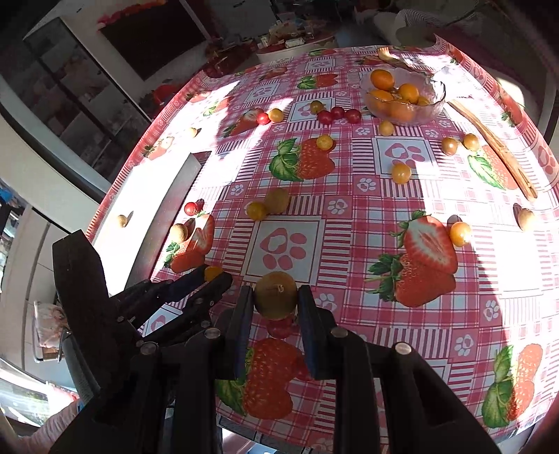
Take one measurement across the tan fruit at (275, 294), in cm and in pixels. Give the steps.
Actual size ≈ 2.8 cm
Opposite edges: (275, 271), (275, 320)
Apparent size = 320 - 271 = 49 px
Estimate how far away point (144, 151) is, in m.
0.43
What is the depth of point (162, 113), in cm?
45.6
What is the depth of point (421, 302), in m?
0.13
